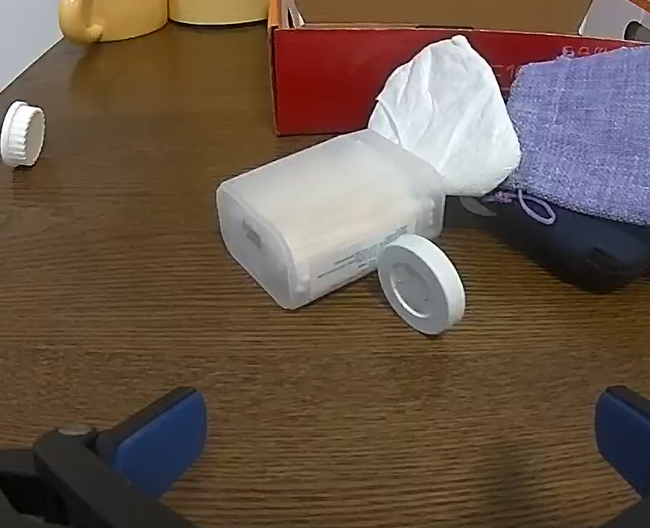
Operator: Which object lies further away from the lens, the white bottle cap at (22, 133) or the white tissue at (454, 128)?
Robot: The white bottle cap
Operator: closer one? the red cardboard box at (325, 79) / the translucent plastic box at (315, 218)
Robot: The translucent plastic box
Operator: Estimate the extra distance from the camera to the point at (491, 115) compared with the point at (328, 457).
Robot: 0.071 m
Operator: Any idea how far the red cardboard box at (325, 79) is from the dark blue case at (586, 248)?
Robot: 0.189 m
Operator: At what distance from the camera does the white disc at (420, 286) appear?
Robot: 0.231 m
